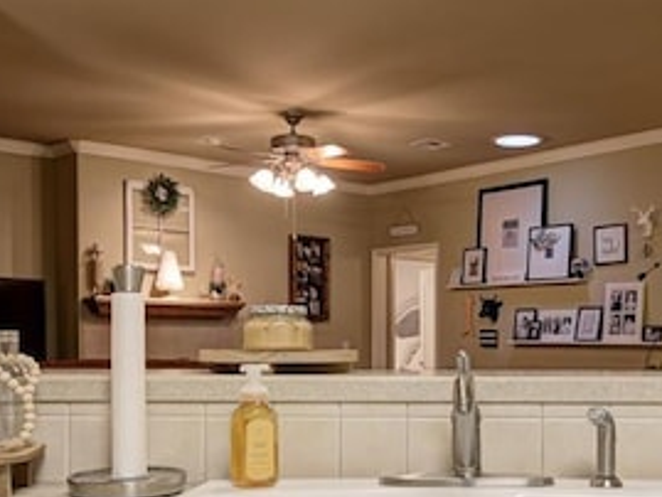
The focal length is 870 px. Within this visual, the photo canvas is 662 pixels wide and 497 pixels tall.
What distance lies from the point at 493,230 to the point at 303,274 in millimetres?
1716

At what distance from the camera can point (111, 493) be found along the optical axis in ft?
4.22

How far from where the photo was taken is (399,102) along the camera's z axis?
5.16m

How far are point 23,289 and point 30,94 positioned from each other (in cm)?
164

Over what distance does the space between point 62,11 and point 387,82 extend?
162 centimetres

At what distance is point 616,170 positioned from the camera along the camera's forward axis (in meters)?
5.90

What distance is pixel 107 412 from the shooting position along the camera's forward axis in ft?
4.84

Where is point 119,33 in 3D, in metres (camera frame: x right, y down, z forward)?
(-0.93, -0.95, 4.24)

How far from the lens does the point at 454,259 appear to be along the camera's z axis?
7.14 meters

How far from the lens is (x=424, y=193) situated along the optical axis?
7.50m

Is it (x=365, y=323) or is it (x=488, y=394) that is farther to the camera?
(x=365, y=323)

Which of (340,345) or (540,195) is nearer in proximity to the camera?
(540,195)

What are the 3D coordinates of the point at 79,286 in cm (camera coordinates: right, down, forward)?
(-171, 29, 638)

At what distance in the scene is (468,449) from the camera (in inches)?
50.2

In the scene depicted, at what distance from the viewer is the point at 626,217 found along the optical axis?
5.80 metres

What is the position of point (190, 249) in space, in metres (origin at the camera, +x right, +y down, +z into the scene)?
(-1.04, 0.03, 6.92)

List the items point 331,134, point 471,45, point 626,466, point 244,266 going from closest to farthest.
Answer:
point 626,466, point 471,45, point 331,134, point 244,266

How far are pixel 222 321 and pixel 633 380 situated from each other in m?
5.86

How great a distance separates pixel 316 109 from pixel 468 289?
2270 millimetres

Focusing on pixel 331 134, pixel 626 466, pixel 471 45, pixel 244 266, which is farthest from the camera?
pixel 244 266

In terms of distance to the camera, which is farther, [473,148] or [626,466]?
[473,148]

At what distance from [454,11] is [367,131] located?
2.16 m
